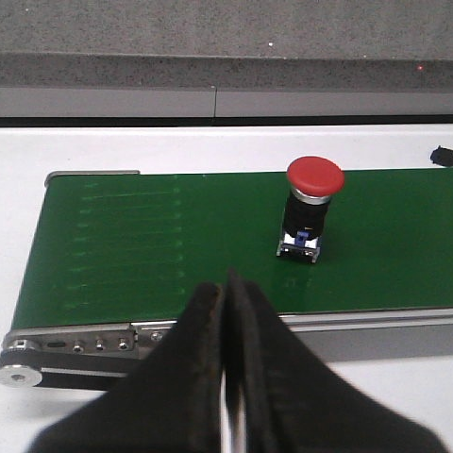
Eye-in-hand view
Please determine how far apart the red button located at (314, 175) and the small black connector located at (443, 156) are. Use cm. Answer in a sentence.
It's about 32.1cm.
